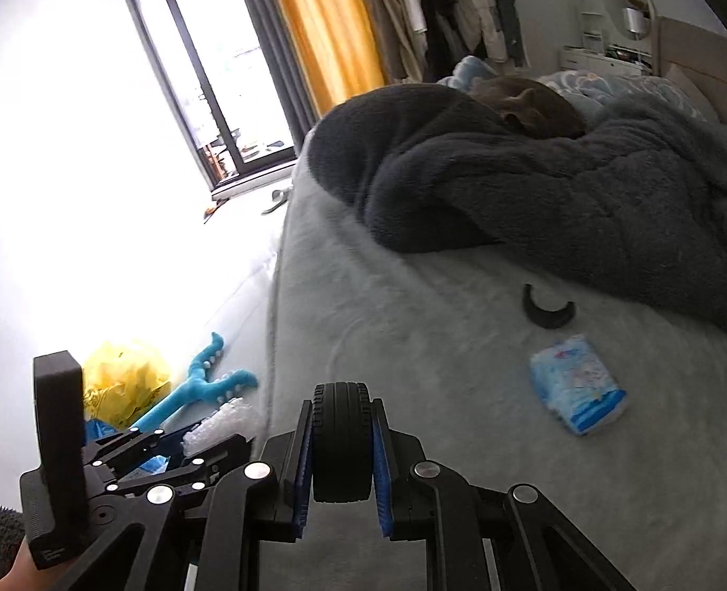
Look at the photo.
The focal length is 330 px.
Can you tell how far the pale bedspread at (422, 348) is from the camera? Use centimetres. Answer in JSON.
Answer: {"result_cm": 24.7}
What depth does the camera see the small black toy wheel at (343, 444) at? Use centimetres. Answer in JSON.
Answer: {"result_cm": 9.6}
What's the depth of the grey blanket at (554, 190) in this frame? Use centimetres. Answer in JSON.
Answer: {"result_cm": 26.4}
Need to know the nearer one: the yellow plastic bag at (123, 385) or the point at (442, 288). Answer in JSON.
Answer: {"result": "point at (442, 288)"}
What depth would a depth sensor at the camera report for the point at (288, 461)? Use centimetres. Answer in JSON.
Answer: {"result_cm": 7.9}
